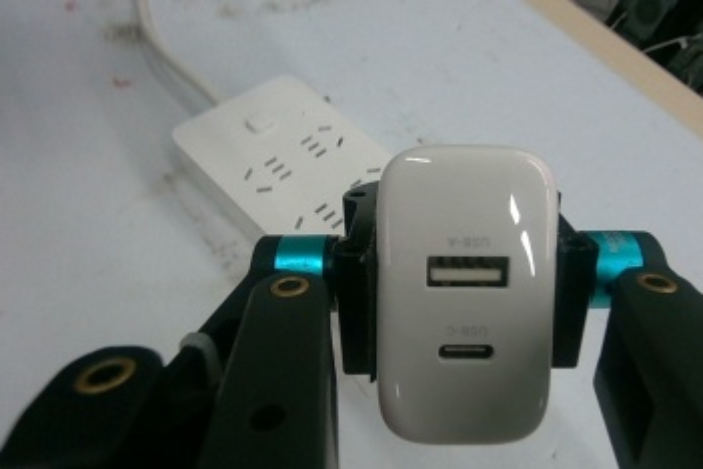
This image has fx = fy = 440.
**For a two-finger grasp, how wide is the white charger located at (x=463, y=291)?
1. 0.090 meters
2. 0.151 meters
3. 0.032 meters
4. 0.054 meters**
3. 0.032 meters

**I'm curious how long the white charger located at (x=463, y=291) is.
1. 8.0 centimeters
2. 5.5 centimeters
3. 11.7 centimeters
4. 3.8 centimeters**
2. 5.5 centimeters

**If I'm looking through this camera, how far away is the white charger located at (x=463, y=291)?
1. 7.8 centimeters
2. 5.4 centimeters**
1. 7.8 centimeters

